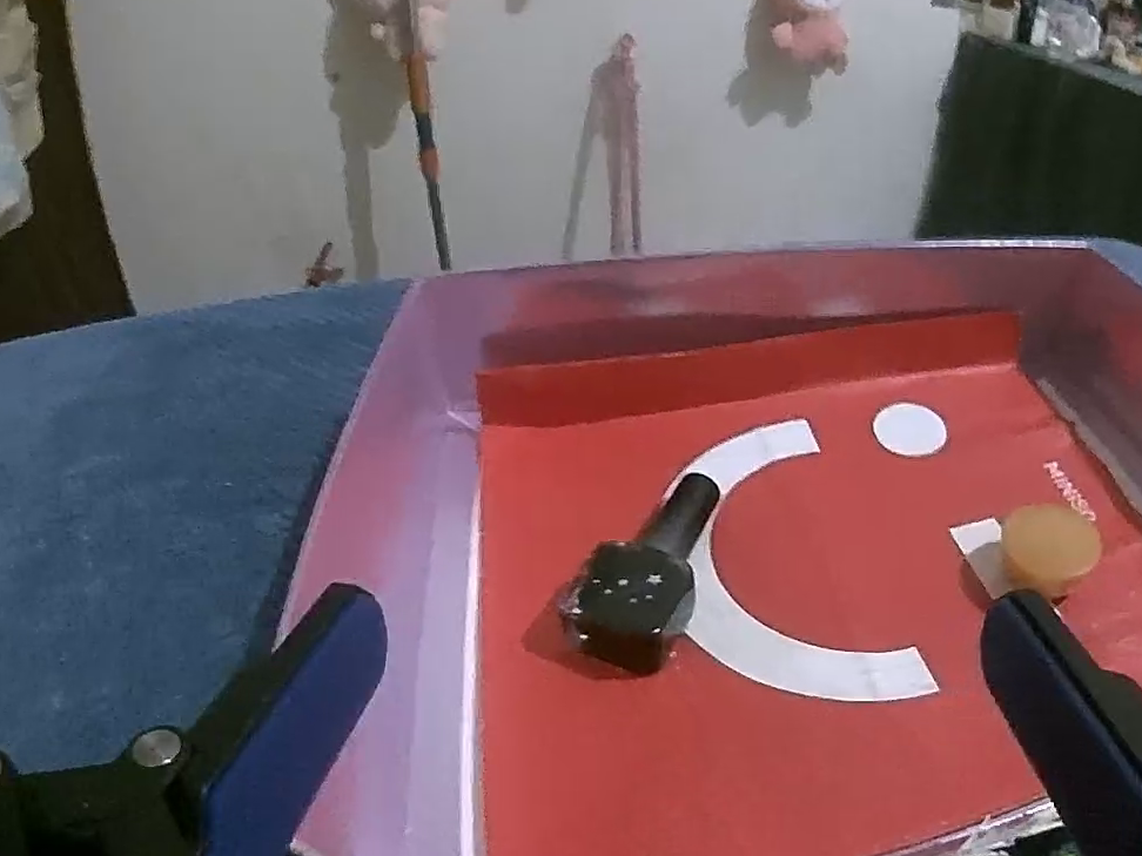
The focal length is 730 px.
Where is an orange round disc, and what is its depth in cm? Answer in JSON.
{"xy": [1047, 541], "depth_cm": 22.4}
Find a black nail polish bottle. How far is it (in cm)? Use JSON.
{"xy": [631, 594], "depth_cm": 20.9}
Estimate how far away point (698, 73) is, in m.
1.324
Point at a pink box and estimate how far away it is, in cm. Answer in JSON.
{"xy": [369, 445], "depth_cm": 20.4}
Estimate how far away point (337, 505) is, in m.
0.174
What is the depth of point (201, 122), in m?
1.064
